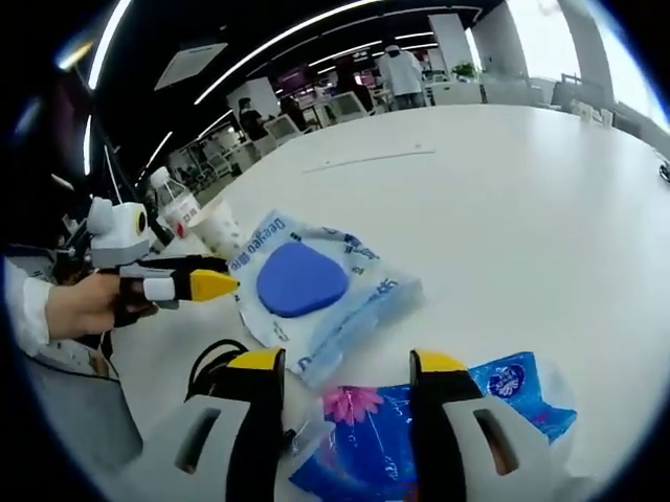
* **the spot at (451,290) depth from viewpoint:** 15 cm
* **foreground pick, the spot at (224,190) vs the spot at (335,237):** the spot at (335,237)
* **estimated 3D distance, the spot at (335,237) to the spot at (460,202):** 14 cm
